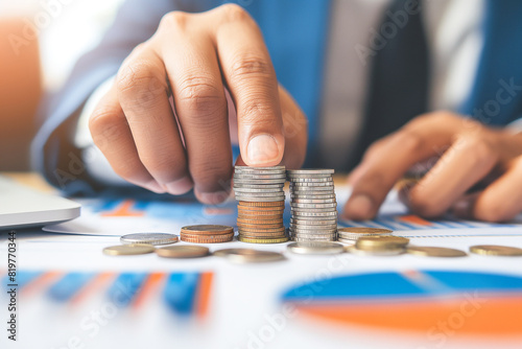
Question: How long is the gold coin at pixel column 434, row 252 in actual size in inches?
Answer: In the real world, the longest dimension of the gold coin at pixel column 434, row 252 is about 0.9 in.

Question: I want to know how far the copper coin at pixel column 207, row 229 is from the camera. Give it in inches.
Answer: From where the picture was taken, the copper coin at pixel column 207, row 229 is about 11.4 in away.

Question: If you measured the scattered coin at pixel column 248, row 255 with a tape, what would you get along its longest side in inches?
Answer: Physically, the scattered coin at pixel column 248, row 255 is about 1.0 in in length.

Question: What's the overall length of the copper coin at pixel column 207, row 229 in inches?
Answer: End to end, the copper coin at pixel column 207, row 229 spans about 0.9 in.

Question: I need the length of the silver coin at pixel column 149, row 238. Give it in inches.
Answer: The longest measurement of the silver coin at pixel column 149, row 238 is around 0.9 in.

Question: Need depth of the silver coin at pixel column 149, row 238 from the camera. Give it in inches.
Answer: In this image, the depth of the silver coin at pixel column 149, row 238 is roughly 11.0 in.

